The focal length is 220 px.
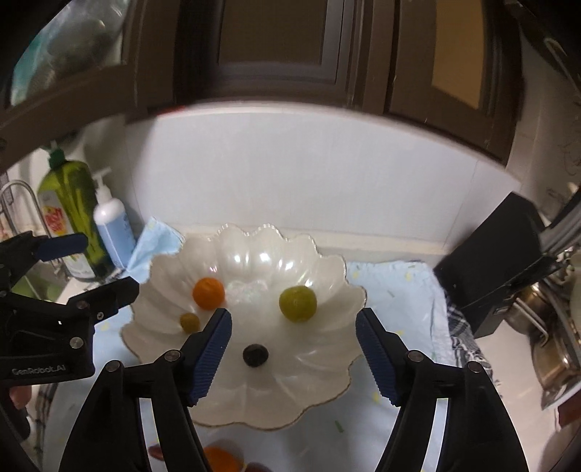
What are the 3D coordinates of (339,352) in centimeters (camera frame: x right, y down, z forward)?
(4.9, 11.0, 21.9)

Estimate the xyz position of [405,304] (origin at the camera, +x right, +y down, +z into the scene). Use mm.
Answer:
(177, 86, 317)

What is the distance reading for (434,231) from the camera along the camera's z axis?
367 mm

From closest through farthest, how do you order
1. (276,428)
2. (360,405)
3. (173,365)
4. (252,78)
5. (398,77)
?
(173,365), (276,428), (360,405), (398,77), (252,78)

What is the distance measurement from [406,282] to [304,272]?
17.5 cm

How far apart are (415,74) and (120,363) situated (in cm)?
46.8

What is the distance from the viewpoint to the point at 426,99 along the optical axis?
26.9 cm

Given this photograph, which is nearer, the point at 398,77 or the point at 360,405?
the point at 360,405

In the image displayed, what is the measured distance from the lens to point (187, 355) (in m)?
0.075

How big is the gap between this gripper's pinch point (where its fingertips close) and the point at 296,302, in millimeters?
138

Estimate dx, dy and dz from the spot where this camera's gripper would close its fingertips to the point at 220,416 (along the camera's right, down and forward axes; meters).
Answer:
(-0.062, 0.104, 0.013)

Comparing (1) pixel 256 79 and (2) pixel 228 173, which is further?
(1) pixel 256 79

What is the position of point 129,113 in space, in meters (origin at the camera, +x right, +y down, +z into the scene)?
(-0.250, -0.208, 0.223)

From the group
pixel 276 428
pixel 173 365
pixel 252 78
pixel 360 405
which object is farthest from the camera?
pixel 252 78

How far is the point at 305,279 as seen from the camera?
0.315 metres

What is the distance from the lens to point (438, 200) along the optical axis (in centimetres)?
32.5

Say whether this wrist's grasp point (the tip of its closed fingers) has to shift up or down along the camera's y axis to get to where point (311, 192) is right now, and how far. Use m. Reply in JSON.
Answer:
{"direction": "up", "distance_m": 0.121}

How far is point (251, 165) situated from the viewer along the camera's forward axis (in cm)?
29.5

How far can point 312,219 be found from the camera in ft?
1.161

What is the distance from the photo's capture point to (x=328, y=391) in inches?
6.59

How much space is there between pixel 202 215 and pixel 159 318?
0.592 feet

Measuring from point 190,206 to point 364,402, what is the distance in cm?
37.2

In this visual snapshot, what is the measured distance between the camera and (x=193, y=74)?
0.306 meters

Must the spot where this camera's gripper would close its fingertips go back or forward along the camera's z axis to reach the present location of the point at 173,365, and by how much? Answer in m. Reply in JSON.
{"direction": "back", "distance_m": 0.062}

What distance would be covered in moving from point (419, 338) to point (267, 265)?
256mm

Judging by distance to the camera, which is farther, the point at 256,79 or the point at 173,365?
the point at 256,79

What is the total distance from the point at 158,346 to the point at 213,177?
242 mm
